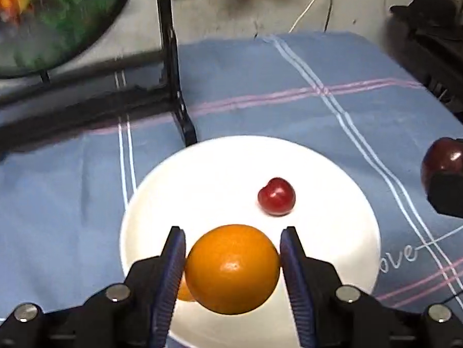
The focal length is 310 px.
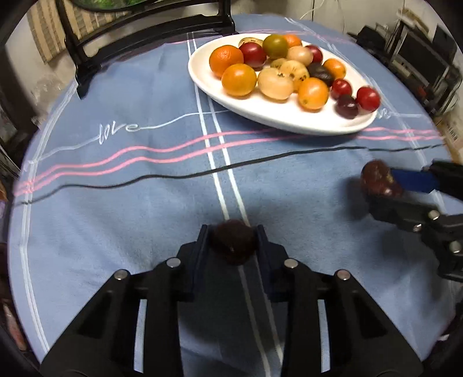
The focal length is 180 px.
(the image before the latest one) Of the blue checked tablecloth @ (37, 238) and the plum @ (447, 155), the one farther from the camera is the blue checked tablecloth.
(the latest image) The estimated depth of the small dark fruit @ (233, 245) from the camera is 0.105 metres.
